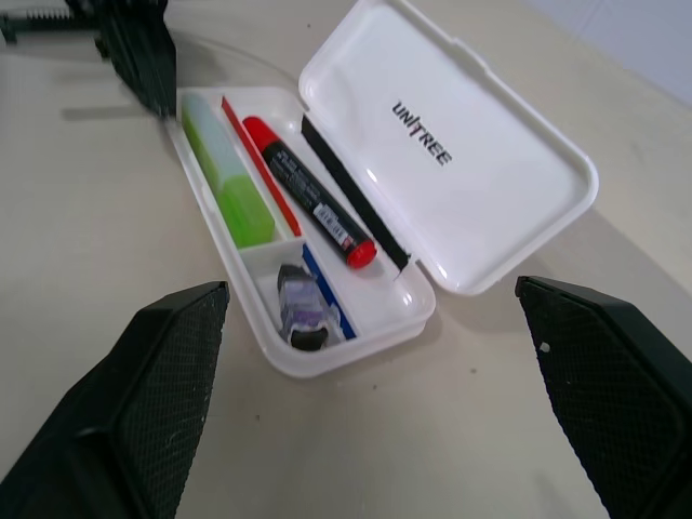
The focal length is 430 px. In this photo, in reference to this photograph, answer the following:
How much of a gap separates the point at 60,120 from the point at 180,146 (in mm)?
86

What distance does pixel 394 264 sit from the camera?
0.26m

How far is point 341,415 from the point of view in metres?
0.19

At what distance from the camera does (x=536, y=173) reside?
0.23m

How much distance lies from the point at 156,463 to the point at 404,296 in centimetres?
19.1

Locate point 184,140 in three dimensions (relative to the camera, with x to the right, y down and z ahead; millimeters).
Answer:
(-98, -75, 268)

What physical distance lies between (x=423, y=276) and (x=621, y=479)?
18.5 centimetres

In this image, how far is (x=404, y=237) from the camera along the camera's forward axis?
256mm

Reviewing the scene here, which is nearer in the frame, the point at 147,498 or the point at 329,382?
the point at 147,498

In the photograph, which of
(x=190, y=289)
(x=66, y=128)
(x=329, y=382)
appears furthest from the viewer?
(x=66, y=128)

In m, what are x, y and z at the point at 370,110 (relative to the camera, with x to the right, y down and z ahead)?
(0.021, -0.104, 0.301)

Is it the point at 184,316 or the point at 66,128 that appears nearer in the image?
the point at 184,316

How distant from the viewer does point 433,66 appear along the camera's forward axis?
0.28 m

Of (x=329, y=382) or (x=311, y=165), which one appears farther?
(x=311, y=165)

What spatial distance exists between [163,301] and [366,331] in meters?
0.15

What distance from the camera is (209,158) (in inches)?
10.00

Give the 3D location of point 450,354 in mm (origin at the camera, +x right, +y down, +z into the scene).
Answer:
(58, 50, 224)

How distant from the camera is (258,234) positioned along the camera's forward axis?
22.5 centimetres

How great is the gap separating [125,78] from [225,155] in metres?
0.07

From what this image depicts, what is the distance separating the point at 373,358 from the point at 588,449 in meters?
0.14

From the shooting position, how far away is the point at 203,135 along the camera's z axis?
0.866ft

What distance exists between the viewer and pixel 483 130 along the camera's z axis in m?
0.25

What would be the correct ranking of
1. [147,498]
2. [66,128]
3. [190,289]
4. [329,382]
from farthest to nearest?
[66,128], [329,382], [190,289], [147,498]
